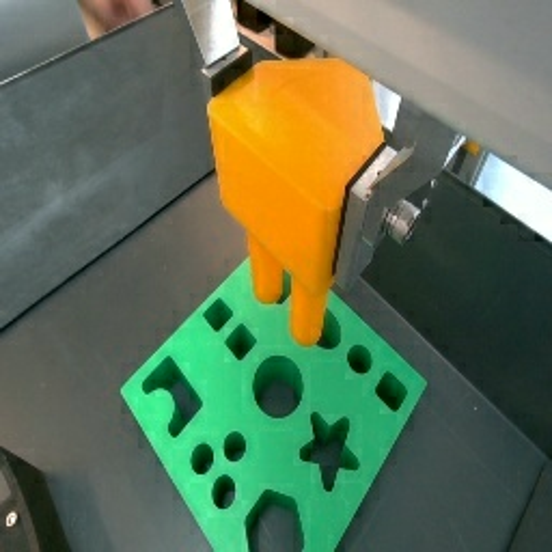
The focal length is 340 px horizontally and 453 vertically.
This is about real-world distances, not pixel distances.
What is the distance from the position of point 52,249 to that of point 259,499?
1.274 feet

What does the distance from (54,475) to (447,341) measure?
462mm

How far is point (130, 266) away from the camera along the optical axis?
1.626 feet

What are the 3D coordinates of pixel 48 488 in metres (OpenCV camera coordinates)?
(-0.236, 0.170, 0.355)

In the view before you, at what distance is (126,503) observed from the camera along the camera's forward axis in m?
0.348

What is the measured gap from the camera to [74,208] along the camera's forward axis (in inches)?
19.16

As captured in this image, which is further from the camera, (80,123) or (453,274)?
(80,123)

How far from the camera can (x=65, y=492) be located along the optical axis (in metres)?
0.353

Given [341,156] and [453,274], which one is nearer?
[341,156]

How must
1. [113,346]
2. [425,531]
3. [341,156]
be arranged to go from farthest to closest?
[113,346] → [425,531] → [341,156]

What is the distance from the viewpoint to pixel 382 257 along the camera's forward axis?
17.01 inches

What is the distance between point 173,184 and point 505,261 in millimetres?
466

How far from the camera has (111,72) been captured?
1.602ft

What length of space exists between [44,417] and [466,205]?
497 mm

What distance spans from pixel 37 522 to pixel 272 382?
0.807 ft

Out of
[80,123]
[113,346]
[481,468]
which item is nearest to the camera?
[481,468]

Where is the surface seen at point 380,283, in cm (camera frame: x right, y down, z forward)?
(14.9, 0.8, 45.1)

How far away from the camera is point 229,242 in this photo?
1.682ft

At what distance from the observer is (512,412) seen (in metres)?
0.372

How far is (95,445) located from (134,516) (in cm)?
7.9

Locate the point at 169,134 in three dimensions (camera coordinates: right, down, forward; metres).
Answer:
(-0.166, -0.175, 0.554)

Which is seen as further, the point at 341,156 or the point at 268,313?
the point at 268,313

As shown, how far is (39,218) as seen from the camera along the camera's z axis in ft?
1.530
